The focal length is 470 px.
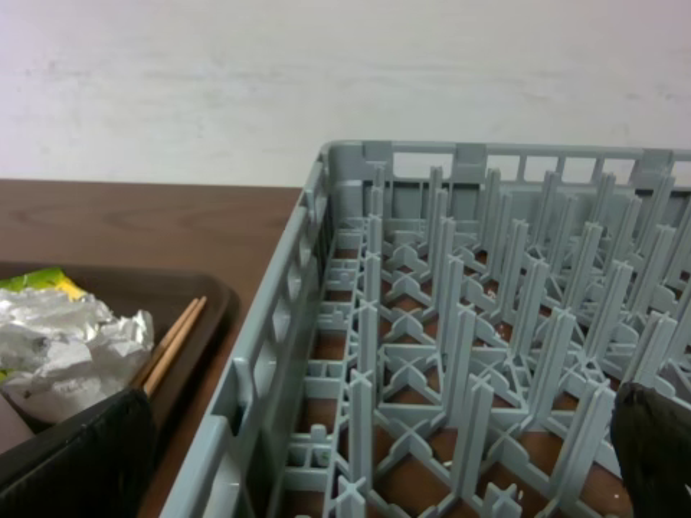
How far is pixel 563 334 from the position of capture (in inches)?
9.69

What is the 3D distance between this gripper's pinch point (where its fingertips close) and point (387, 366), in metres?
0.22

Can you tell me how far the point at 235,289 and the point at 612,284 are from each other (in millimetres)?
306

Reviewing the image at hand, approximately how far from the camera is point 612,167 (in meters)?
0.45

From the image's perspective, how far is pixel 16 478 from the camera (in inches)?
2.56

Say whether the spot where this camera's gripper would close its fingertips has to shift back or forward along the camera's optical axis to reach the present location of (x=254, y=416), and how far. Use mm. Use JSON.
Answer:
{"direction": "forward", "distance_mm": 120}

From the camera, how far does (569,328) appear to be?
24.4 centimetres

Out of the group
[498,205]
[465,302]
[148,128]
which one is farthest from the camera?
[148,128]

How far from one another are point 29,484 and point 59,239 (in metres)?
0.52

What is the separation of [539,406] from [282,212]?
0.38 metres

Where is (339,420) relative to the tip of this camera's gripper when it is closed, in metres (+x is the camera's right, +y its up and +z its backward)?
(-0.009, -0.062, -0.183)

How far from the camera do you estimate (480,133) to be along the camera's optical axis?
0.56 meters

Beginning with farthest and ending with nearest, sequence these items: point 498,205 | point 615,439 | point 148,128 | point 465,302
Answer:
point 148,128
point 498,205
point 465,302
point 615,439

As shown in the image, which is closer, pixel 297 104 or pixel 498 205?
pixel 498 205

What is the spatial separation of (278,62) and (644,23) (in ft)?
1.33

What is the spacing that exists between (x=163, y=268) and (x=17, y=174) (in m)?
0.36

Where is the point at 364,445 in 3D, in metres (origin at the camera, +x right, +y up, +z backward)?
(0.010, -0.090, -0.226)

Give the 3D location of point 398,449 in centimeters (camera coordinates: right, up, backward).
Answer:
(3.0, -10.6, -25.9)

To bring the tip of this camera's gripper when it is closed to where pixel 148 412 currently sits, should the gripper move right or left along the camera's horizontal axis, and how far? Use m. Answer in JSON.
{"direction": "left", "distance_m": 0.046}

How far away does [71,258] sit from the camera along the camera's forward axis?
48.4 cm

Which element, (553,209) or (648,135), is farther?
(648,135)

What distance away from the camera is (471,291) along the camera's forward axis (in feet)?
1.27

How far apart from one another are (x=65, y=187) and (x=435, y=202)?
0.50 metres

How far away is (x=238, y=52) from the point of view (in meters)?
0.55

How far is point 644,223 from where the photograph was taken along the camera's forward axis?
426 millimetres

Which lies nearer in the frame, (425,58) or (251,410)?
(251,410)

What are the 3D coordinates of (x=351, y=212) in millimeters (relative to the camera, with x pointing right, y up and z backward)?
(8, 48, -479)
